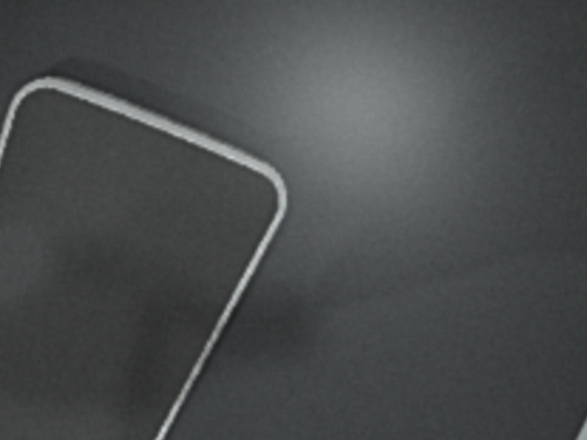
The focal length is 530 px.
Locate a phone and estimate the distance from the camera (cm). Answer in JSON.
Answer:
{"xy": [94, 293], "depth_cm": 13.8}

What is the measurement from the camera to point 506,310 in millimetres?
169

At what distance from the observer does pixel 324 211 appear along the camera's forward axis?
0.485 ft

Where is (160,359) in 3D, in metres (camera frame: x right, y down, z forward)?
(-0.039, 0.041, 0.149)

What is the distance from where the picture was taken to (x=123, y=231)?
0.133 meters

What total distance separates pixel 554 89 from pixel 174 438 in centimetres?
17.0

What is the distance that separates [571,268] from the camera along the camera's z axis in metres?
0.166

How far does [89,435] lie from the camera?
15.6cm

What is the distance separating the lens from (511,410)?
18.7cm

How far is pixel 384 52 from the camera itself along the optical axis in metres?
0.134

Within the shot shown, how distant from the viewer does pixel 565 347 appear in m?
0.179

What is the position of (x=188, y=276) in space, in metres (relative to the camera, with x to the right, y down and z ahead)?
(-0.028, 0.015, 0.140)
